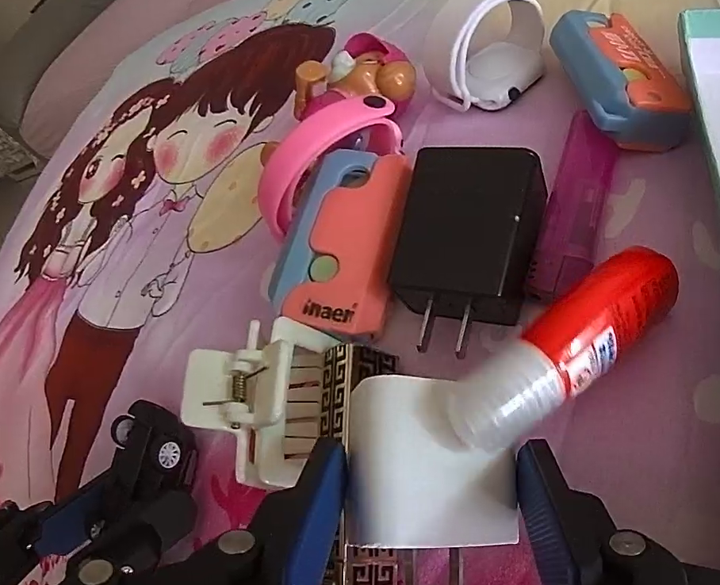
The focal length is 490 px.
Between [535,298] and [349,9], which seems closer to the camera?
[535,298]

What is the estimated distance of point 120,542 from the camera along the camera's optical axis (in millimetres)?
130

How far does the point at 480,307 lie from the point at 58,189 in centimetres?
41.5

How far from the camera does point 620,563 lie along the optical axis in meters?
0.064

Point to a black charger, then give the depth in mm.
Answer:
(471,231), 140 mm

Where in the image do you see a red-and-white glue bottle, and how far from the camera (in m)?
[586,342], 0.108 m

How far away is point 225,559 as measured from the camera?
0.244 feet

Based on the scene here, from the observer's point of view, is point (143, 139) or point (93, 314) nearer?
point (93, 314)

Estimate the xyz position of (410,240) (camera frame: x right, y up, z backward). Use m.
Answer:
(0.015, 0.016, -0.149)

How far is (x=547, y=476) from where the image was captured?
0.093 metres

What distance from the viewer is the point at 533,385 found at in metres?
0.104

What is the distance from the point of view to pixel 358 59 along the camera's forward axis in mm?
198

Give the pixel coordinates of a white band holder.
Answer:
(493, 43)

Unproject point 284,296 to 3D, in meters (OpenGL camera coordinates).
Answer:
(-0.025, -0.001, -0.161)

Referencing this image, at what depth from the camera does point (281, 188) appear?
0.165m

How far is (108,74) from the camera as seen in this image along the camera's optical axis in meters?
0.717

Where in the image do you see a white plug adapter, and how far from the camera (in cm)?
(430, 476), 10.6 cm

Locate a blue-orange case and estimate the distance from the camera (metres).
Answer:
(619,82), 0.136 metres

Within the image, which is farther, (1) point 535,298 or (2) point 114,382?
(2) point 114,382

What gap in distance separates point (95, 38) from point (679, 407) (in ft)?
3.801

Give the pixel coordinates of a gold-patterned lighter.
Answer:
(350, 376)

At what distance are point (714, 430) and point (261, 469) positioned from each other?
0.409 ft
